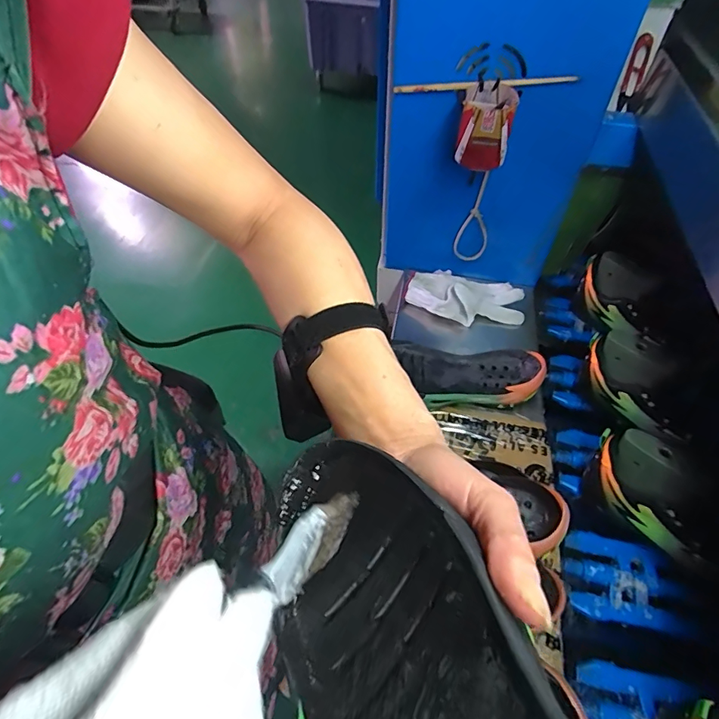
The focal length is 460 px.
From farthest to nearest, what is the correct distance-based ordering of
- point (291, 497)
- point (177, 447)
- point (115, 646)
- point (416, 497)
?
point (177, 447) > point (291, 497) > point (416, 497) > point (115, 646)

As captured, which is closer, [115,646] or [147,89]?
[115,646]

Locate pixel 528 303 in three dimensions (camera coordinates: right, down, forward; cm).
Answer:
(29.1, -9.9, 77.4)

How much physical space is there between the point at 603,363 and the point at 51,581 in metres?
0.653

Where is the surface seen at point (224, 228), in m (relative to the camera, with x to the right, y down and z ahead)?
(-0.096, -0.095, 0.322)

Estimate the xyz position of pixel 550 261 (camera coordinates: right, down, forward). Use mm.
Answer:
(353, -183, 821)

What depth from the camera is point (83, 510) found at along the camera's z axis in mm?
225

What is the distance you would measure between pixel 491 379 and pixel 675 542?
283mm

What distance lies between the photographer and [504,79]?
0.555 metres

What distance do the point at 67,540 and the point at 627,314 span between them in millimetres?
773

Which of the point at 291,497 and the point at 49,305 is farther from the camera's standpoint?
the point at 291,497

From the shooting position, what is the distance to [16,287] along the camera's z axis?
0.167 m

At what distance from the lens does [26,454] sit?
0.179 meters

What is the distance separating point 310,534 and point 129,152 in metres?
0.226

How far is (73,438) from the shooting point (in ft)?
0.672

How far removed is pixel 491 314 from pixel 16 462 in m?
0.684

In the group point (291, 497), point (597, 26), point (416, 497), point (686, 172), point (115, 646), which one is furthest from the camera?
point (597, 26)

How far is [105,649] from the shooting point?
0.171m

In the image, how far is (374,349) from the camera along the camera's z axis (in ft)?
0.944

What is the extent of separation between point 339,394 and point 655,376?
1.680ft

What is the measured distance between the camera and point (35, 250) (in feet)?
0.577

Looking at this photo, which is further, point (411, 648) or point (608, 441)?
point (608, 441)

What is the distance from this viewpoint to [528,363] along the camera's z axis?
26.13 inches
